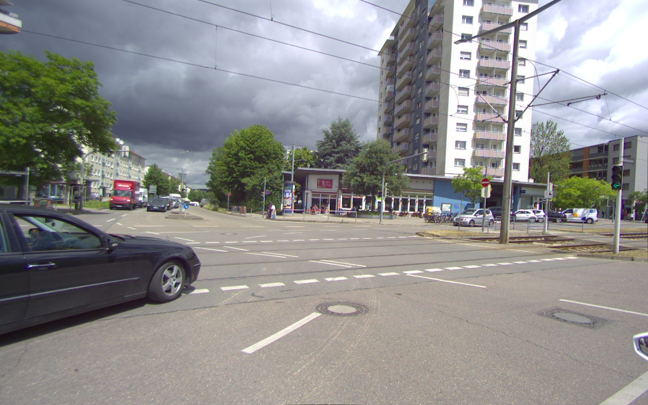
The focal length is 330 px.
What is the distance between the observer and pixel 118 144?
2671cm

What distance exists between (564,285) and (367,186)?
1406 inches

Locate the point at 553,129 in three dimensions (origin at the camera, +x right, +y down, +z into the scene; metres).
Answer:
(47.44, -15.16, 69.42)

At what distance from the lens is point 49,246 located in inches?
148

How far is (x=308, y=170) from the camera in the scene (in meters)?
49.7

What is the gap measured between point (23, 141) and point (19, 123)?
380cm

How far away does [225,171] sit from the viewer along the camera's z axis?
2145 inches

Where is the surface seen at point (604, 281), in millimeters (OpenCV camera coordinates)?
(6103, 1609, 7300)

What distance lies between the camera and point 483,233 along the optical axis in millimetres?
19252

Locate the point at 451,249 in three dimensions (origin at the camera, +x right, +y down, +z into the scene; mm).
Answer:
(4308, 1477, 11459)

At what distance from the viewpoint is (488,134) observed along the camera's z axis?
53440mm

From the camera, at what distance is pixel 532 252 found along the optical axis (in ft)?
38.0

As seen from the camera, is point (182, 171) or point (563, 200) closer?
point (182, 171)

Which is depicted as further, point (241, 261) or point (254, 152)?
point (254, 152)

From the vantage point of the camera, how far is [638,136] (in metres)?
67.9

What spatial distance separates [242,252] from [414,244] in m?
6.63

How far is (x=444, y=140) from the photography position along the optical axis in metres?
53.3

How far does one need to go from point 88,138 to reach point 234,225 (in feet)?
50.0

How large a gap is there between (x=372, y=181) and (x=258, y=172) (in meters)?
20.5

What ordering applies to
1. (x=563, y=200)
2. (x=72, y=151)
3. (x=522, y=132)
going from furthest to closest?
(x=522, y=132), (x=563, y=200), (x=72, y=151)

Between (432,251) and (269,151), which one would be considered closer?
(432,251)

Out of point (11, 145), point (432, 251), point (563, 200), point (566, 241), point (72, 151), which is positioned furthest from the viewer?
point (563, 200)

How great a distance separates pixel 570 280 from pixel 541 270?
918 millimetres
